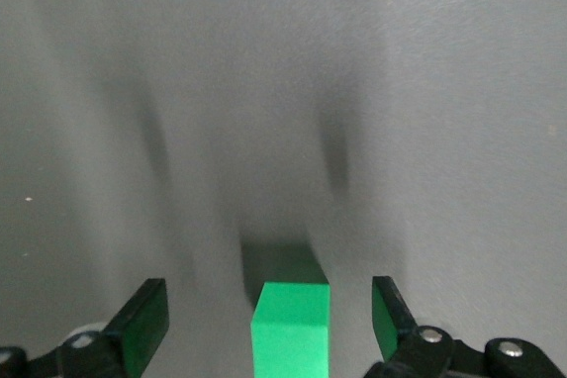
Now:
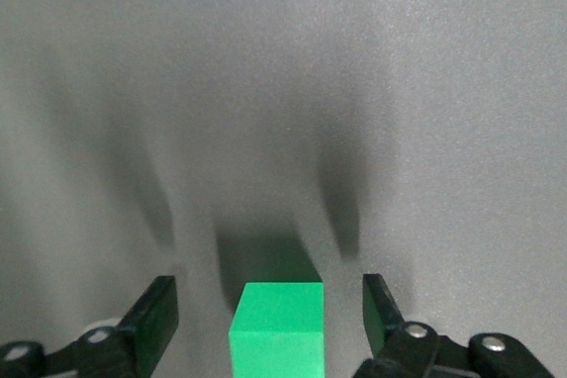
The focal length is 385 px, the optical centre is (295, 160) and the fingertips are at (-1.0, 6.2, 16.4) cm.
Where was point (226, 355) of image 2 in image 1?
[247, 343]
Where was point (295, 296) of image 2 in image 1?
[305, 295]
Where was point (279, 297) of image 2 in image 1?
[292, 295]
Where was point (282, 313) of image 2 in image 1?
[294, 309]
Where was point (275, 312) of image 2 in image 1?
[288, 308]
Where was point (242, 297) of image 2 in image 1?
[262, 294]
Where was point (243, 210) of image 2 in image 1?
[264, 221]
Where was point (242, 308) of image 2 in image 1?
[262, 303]
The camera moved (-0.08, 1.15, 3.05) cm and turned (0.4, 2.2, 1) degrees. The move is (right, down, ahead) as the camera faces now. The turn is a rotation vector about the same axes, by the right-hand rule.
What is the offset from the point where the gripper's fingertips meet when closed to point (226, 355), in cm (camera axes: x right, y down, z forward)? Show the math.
In image 1: (247, 343)
Lens distortion: small
Without the rotation = (247, 343) rotated by (-0.4, -2.2, -1) degrees = (235, 348)
Shift in x = 235 − 226 = 9 px, too small to triangulate
Estimated depth ≈ 17.9 cm
Right of the camera = (x − centre x) × depth / focal length = (226 − 295) × 17.9 / 385 = -3.2 cm
Down from the camera = (y − centre y) × depth / focal length = (355 − 160) × 17.9 / 385 = 9.1 cm
Offset = (right, down, depth) − fingertips = (-3.2, 9.1, 17.9) − (-1.0, 6.2, 16.4) = (-2.2, 2.9, 1.5) cm
Between the fingers? no
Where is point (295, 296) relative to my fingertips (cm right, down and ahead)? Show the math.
In image 1: (305, 295)
Lens distortion: small
Without the rotation = (305, 295) rotated by (-0.4, -2.2, -1) degrees = (293, 298)
Shift in x = 293 − 295 = -2 px, too small to triangulate
Estimated depth ≈ 15.9 cm
Right of the camera = (x − centre x) × depth / focal length = (295 − 295) × 15.9 / 385 = 0.0 cm
Down from the camera = (y − centre y) × depth / focal length = (296 − 160) × 15.9 / 385 = 5.6 cm
Offset = (right, down, depth) − fingertips = (0.0, 5.6, 15.9) − (-1.0, 6.2, 16.4) = (1.0, -0.6, -0.5) cm
Between the fingers? yes
